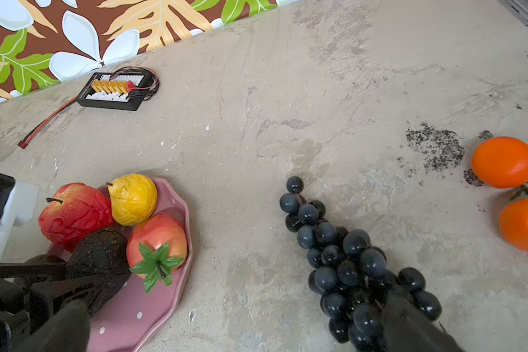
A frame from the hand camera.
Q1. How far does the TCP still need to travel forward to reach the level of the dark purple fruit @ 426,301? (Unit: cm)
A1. 7.5 cm

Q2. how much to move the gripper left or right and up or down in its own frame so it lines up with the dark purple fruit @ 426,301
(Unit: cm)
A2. right 13.0 cm, down 8.7 cm

